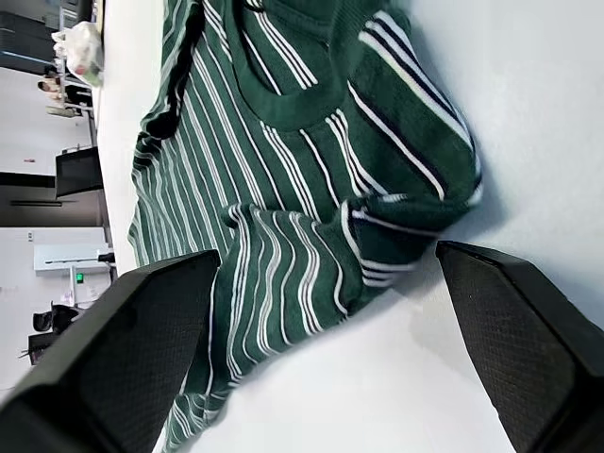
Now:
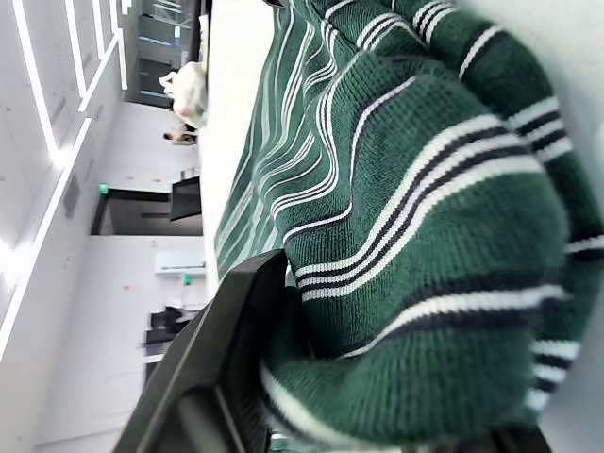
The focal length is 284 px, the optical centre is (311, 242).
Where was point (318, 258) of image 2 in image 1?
moved
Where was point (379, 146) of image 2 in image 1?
moved
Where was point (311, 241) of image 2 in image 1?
moved
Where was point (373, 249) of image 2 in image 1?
moved
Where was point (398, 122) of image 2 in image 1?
moved
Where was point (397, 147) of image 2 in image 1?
moved
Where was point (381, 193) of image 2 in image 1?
moved
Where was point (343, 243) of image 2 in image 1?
moved
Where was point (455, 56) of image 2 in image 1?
moved
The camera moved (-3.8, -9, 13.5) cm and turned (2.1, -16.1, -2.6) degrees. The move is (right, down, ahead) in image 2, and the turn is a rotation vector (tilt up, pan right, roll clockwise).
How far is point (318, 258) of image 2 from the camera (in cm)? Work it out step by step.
In image 1: it moved, so can't triangulate
Depth by eye ≈ 8.2 cm
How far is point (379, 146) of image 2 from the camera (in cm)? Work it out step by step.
In image 1: it moved, so can't triangulate
Depth by eye ≈ 6.5 cm
